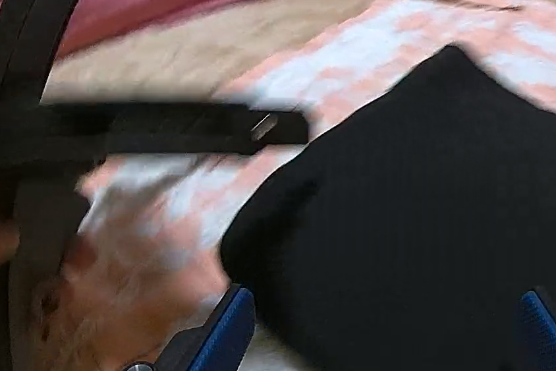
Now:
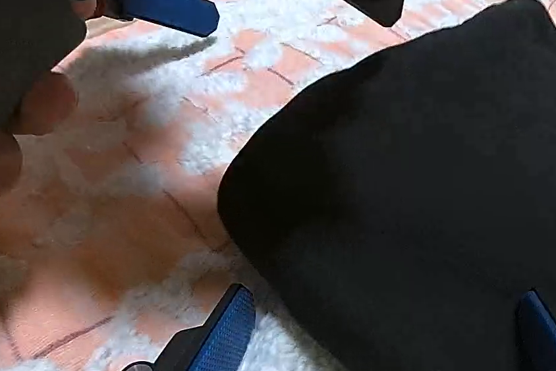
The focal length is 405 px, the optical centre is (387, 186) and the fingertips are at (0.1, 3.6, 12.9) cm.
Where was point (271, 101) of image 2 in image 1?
[254, 186]
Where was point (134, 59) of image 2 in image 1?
[150, 187]
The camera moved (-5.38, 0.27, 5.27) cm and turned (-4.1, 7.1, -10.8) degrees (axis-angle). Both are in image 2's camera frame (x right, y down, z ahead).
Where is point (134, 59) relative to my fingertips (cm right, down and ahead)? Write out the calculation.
Same point in image 1: (150, 187)
Lens distortion: too large to triangulate
Depth by eye: about 15.9 cm
Right of the camera: about -12.1 cm
Down from the camera: about -6.1 cm
Offset = (right, down, depth) - fingertips = (-12.1, -6.1, 15.9) - (0.1, 3.6, 12.9) = (-12.2, -9.7, 3.0) cm
If I closed now, would that point be between the fingertips? no
